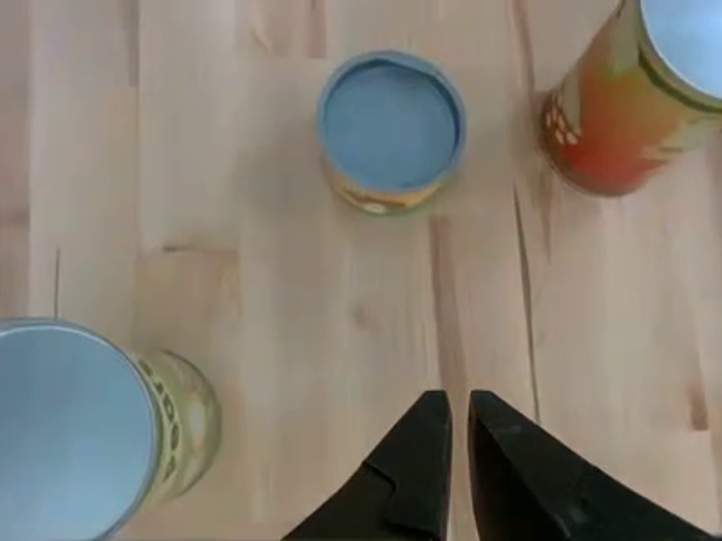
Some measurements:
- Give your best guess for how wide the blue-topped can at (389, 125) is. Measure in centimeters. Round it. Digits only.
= 6
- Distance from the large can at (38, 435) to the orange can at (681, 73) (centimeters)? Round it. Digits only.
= 23
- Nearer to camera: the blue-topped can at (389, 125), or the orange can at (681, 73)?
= orange can
